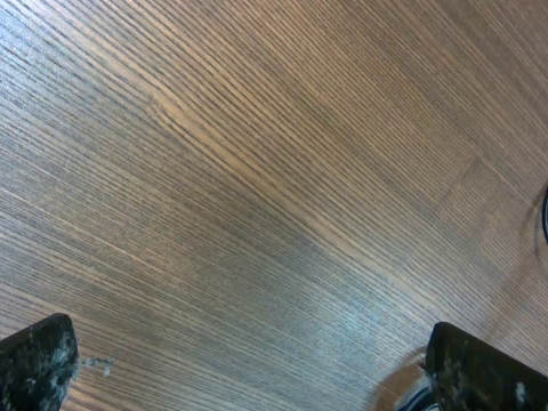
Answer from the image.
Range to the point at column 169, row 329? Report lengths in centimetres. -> Around 17.9 centimetres
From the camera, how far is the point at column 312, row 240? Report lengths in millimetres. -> Around 198 millimetres
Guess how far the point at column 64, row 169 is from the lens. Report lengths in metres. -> Around 0.150 metres
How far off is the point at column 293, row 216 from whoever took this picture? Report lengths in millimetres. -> Around 191 millimetres
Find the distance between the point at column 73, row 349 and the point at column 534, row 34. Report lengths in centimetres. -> Around 28.4 centimetres
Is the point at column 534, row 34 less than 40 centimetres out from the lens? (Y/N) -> Y
